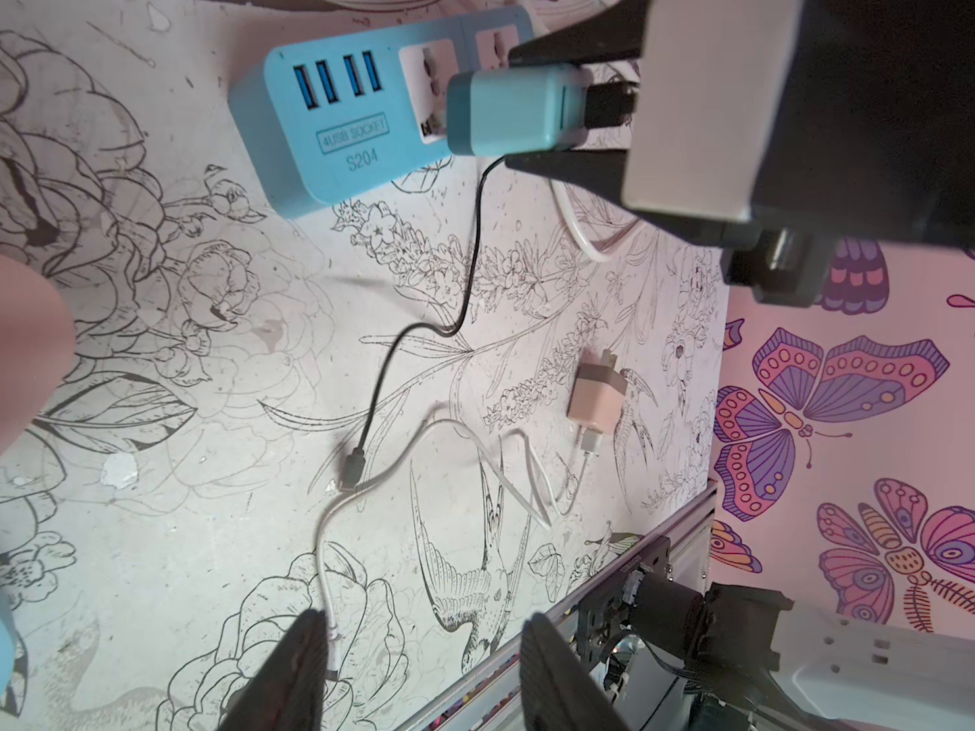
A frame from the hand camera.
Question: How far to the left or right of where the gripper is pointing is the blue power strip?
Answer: 0.033 m to the left

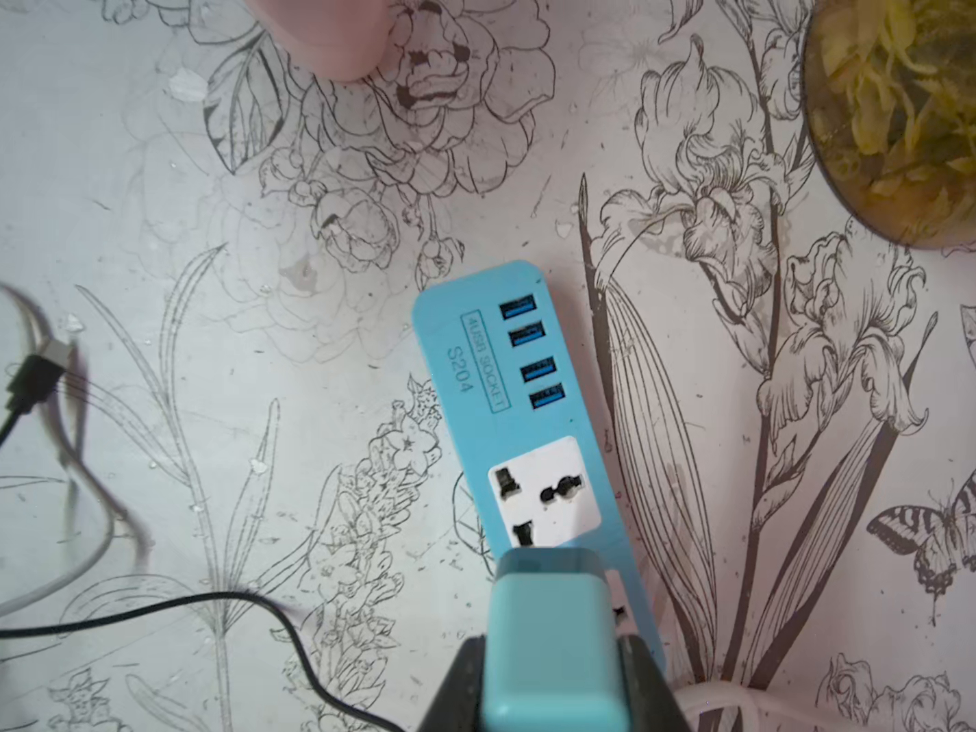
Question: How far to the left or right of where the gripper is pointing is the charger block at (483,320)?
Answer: 0.025 m to the left

